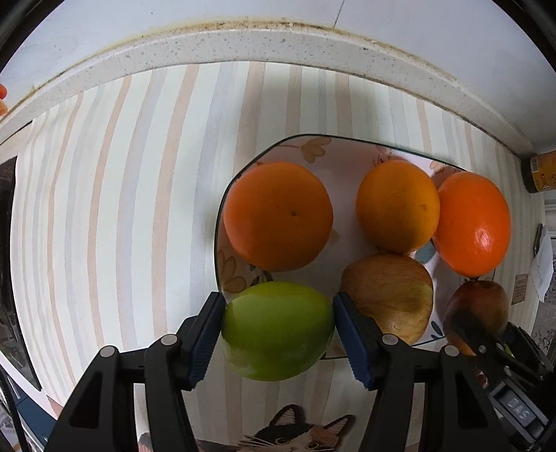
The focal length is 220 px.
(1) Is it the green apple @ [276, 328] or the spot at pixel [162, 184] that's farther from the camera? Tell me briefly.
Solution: It's the spot at pixel [162, 184].
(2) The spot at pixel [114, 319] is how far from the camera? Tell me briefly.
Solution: Approximately 6.0 inches.
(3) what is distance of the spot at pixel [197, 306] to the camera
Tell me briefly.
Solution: It's 6.3 inches away.
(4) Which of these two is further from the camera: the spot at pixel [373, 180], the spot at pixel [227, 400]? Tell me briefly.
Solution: My answer is the spot at pixel [227, 400].
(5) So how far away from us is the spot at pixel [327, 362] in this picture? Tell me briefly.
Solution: It's about 6.5 inches away.
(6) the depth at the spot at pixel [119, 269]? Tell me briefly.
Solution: Depth: 6.1 inches.
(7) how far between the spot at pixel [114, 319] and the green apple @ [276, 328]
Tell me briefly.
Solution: 6.6 inches
